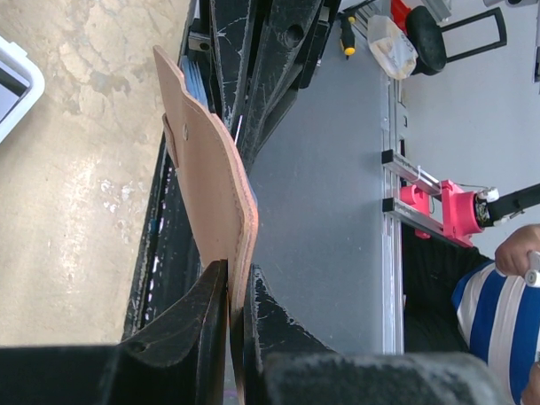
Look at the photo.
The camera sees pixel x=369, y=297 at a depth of 724 millimeters.
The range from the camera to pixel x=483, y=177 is 2301 millimeters.
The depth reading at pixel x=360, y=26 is 883 millimeters.
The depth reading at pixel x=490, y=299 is 997 millimeters.
